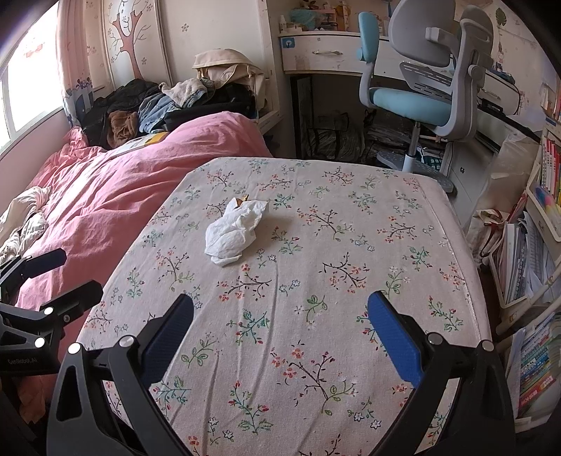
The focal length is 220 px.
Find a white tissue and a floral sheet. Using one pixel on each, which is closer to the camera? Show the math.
White tissue: at (228, 235), depth ≈ 26.3 cm
Floral sheet: at (281, 364), depth ≈ 16.8 cm
Depths: 16.8 < 26.3
Closer to the camera: floral sheet
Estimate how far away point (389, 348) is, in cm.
7.5
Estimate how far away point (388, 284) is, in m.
0.21
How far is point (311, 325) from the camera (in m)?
0.19
